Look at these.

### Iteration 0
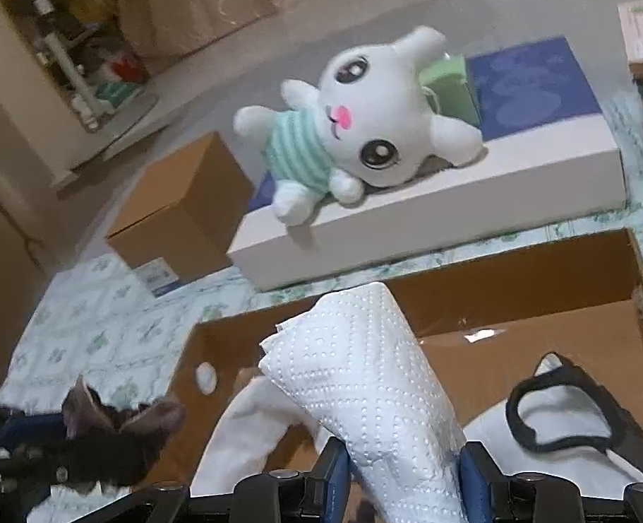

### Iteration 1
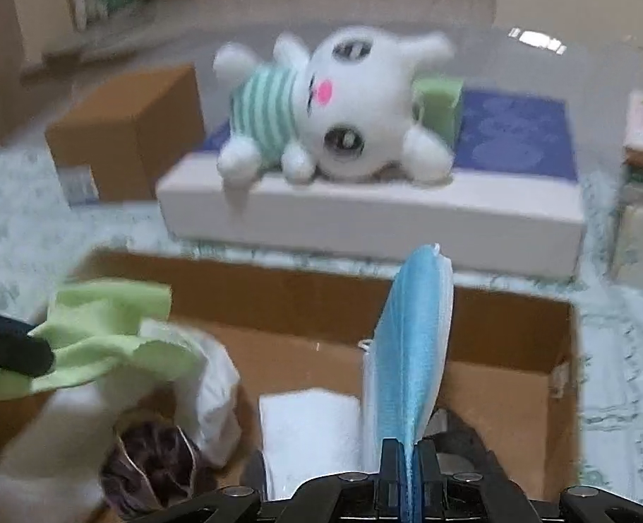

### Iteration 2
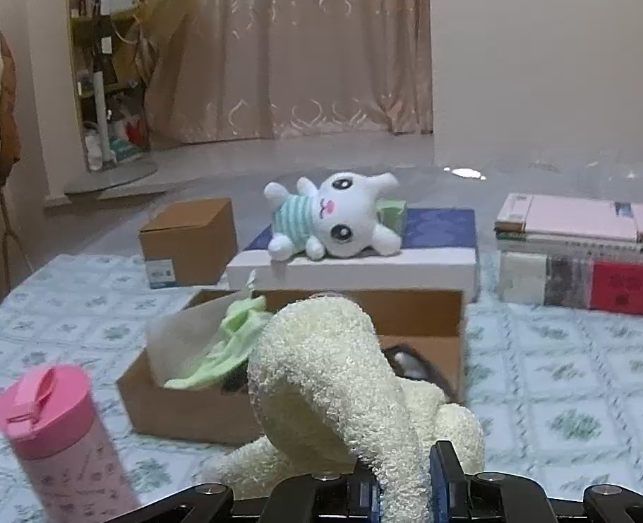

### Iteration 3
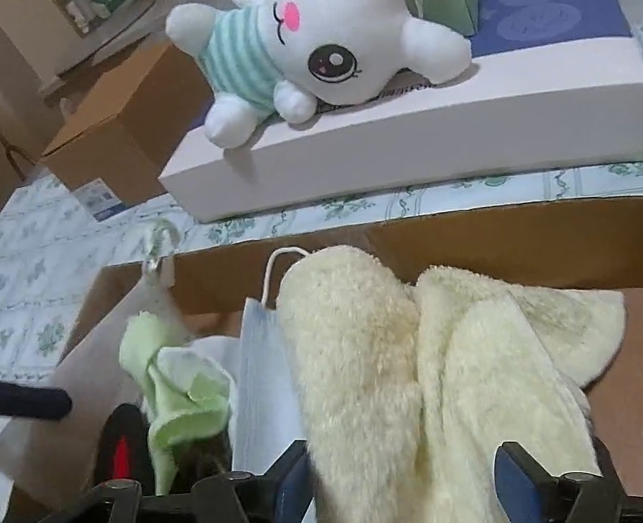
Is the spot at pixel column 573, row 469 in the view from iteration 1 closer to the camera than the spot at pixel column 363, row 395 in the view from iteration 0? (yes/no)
no
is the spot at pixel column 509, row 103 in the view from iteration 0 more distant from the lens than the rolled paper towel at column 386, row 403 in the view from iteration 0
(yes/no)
yes
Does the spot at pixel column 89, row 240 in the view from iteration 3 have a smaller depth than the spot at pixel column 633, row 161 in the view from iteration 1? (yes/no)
no
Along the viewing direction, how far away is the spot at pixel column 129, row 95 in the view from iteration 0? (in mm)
around 1907 mm
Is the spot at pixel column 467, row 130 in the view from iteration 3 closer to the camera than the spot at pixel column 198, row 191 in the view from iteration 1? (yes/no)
yes
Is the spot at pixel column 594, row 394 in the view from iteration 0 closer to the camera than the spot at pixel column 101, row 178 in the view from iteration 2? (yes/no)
yes
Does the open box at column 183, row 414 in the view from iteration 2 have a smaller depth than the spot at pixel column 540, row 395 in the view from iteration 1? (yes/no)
no
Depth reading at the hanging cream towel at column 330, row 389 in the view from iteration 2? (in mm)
around 121 mm
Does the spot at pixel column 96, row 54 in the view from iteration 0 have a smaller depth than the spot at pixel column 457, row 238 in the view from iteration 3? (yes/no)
no
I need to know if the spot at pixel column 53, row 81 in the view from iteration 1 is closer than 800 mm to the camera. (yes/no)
no
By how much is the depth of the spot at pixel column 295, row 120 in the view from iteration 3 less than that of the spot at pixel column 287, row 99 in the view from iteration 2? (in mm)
1947 mm
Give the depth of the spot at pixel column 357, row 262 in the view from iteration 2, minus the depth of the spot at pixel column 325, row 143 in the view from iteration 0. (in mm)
292 mm
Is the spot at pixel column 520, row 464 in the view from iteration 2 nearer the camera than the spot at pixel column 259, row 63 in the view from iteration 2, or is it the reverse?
the spot at pixel column 520, row 464 in the view from iteration 2
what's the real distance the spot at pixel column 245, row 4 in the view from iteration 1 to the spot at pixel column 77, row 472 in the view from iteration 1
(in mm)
around 1659 mm
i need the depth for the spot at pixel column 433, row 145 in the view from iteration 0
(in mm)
around 404 mm
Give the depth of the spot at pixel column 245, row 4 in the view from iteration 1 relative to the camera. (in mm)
around 1600 mm
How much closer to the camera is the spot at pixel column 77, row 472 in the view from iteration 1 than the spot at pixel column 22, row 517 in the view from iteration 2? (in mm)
149 mm
